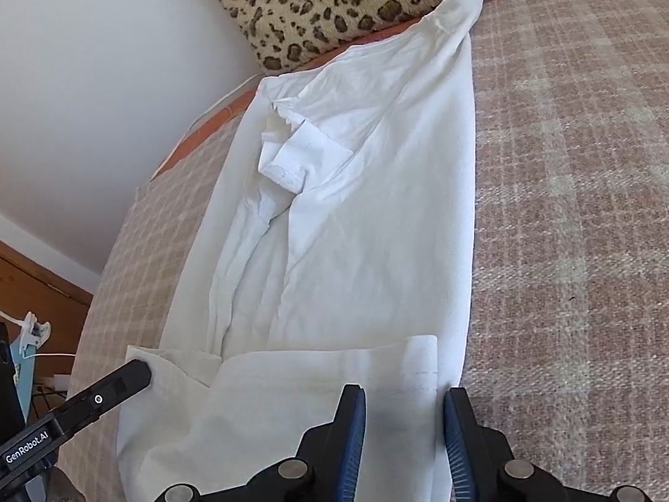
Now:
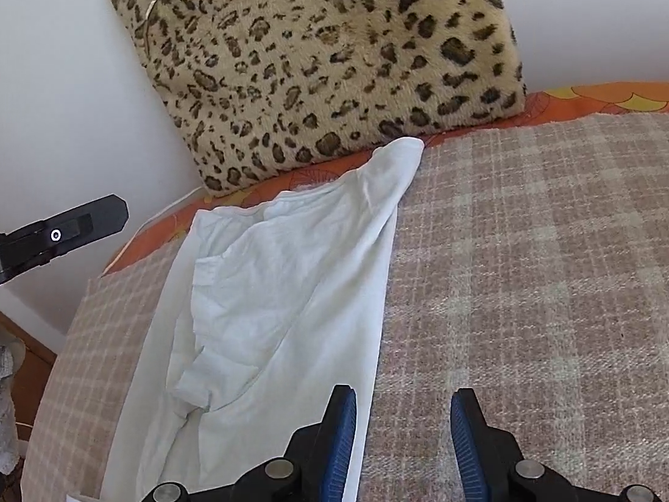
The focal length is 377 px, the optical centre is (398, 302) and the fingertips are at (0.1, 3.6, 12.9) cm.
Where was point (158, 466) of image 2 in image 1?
[236, 276]
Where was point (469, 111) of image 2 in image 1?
out of view
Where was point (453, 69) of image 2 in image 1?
out of view
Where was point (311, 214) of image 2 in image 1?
[387, 52]
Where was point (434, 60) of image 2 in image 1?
out of view
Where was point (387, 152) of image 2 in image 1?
out of view
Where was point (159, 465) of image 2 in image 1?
[237, 275]
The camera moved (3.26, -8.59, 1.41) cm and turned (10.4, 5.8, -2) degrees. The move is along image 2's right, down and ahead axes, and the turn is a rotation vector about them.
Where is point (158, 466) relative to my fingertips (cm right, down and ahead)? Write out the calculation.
Same point in image 1: (236, 276)
Lens distortion: too large to triangulate
Depth ≈ 18.5 cm
Right of the camera ≈ -15.1 cm
Down from the camera ≈ 10.4 cm
From the fingertips = (right, down, depth) - fingertips = (-15.1, 10.4, 18.5) - (0.1, 3.6, 12.9) = (-15.2, 6.8, 5.6) cm
Would the fingertips close on that exact spot? no
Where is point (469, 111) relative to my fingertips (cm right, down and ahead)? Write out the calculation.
Same point in image 1: out of view, so can't triangulate
Depth ≈ 26.7 cm
Right of the camera ≈ 5.6 cm
Down from the camera ≈ -15.1 cm
From the fingertips = (right, down, depth) - fingertips = (5.6, -15.1, 26.7) - (0.1, 3.6, 12.9) = (5.5, -18.7, 13.8) cm
Would the fingertips close on that exact spot? no
